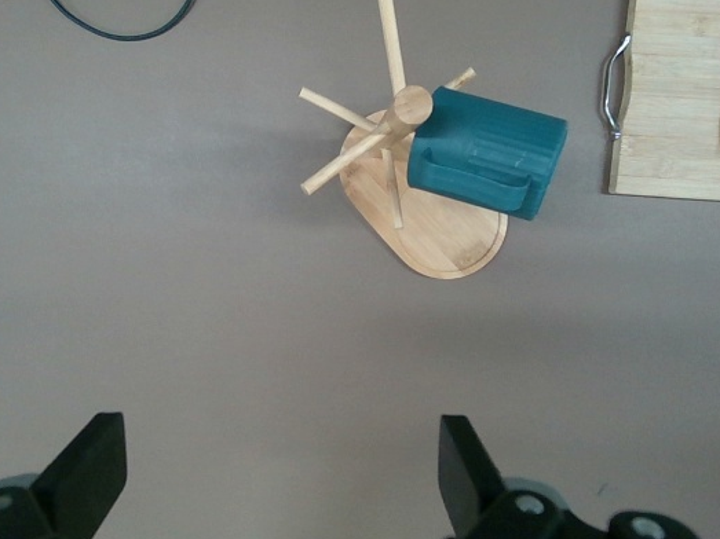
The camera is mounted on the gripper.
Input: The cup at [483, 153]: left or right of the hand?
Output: right
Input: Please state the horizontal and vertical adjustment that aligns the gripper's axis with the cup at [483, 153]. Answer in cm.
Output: right by 12.7 cm; up by 10.8 cm
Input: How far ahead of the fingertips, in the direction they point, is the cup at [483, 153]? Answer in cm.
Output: 21.7 cm
